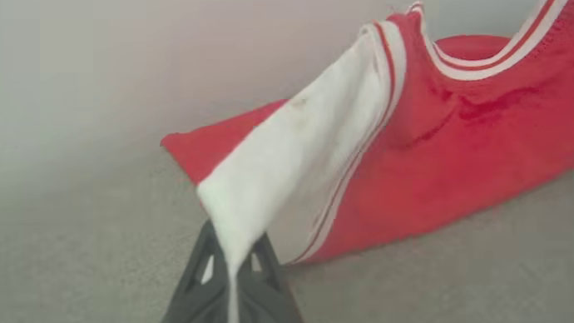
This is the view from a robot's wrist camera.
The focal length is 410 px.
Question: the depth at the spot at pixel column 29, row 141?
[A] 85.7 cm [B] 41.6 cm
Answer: B

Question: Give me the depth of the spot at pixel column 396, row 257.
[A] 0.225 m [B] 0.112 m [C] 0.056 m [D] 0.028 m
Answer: A

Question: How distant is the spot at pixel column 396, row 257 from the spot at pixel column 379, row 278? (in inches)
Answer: 0.7 in.

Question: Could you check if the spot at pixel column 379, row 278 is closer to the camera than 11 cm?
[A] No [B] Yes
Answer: A

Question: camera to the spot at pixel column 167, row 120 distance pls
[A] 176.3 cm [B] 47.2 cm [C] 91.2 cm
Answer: B

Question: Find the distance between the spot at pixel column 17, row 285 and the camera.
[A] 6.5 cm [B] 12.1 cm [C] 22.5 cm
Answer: C

